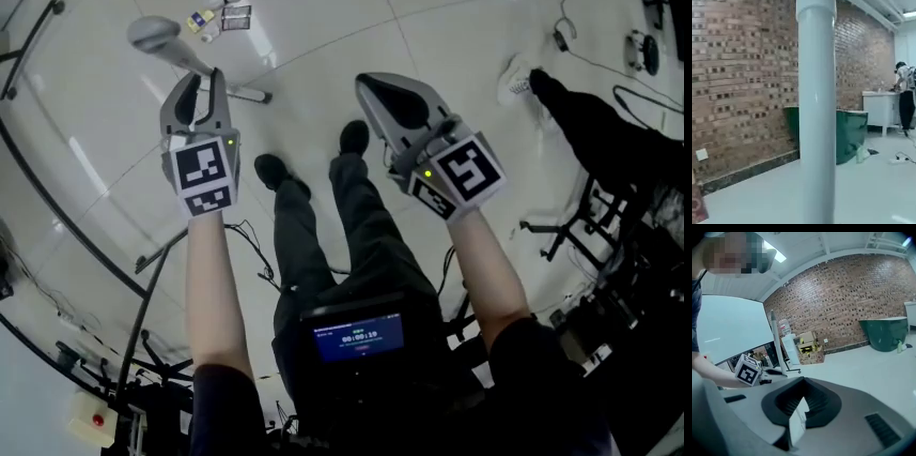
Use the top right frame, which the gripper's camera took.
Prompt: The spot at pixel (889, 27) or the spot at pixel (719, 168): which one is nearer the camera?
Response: the spot at pixel (719, 168)

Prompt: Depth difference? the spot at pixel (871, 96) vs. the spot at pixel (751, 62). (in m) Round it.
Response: about 1.2 m

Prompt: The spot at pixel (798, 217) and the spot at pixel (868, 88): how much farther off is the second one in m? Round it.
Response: about 2.1 m

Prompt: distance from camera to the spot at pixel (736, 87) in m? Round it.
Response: about 1.5 m

